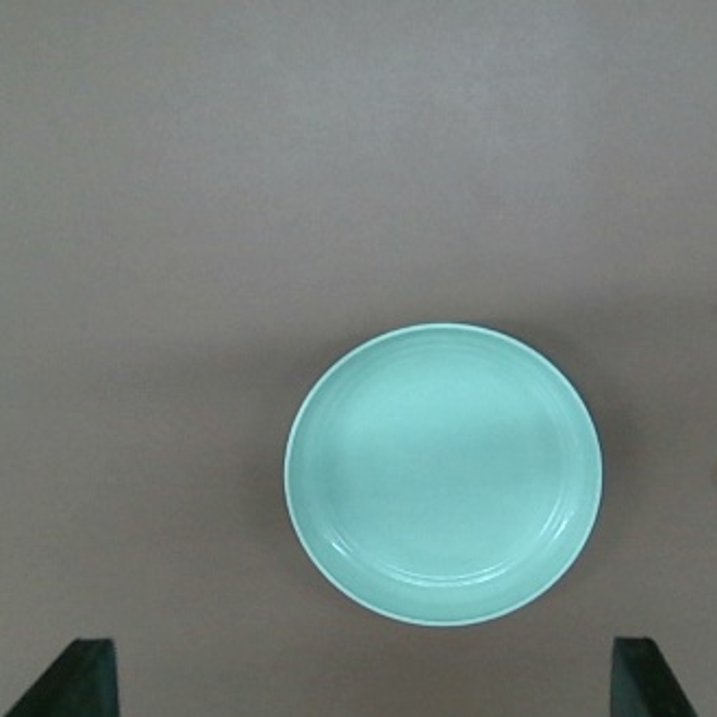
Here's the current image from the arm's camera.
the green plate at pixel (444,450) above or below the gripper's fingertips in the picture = Above
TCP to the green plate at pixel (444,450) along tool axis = 37.7 cm
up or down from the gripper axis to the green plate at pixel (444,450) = Down
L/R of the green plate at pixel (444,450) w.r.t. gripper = Right
